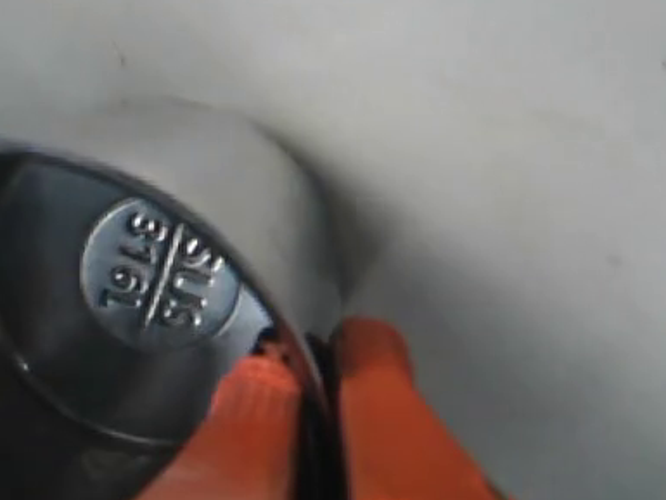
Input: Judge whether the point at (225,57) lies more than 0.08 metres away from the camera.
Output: Yes
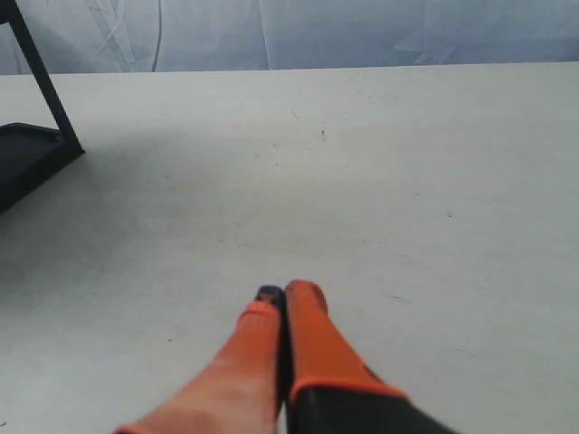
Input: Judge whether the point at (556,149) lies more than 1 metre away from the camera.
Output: No
